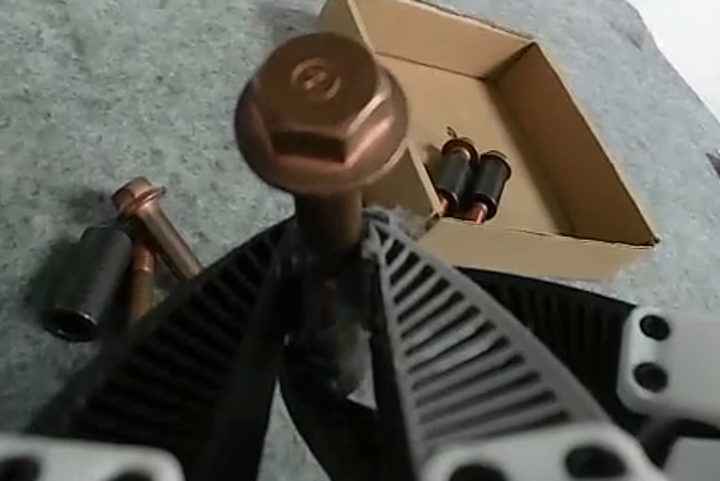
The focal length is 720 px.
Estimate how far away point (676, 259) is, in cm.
44.4
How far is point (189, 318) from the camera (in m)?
0.10
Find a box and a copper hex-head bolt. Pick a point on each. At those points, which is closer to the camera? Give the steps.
Box: pixel (481, 80), depth ≈ 46.9 cm
Copper hex-head bolt: pixel (321, 117), depth ≈ 8.1 cm
Comparison: 8.1 < 46.9
Closer to the camera: copper hex-head bolt
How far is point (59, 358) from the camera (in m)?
0.22
